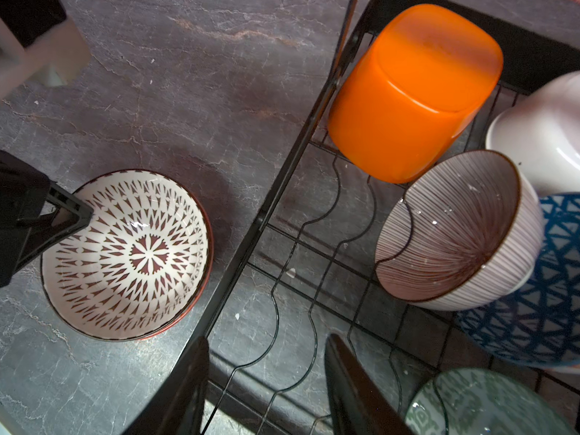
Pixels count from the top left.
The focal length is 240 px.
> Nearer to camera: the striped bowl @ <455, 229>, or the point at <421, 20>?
point at <421, 20>
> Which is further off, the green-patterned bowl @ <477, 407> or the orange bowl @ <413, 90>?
green-patterned bowl
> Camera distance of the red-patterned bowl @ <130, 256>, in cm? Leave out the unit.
19.8
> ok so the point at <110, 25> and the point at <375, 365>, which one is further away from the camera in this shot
point at <110, 25>
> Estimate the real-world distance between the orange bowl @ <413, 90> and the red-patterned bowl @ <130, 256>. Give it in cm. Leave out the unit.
24.8
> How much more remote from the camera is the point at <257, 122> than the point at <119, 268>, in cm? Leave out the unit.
7.9
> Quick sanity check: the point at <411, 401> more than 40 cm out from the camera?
no
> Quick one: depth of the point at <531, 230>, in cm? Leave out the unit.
14.2
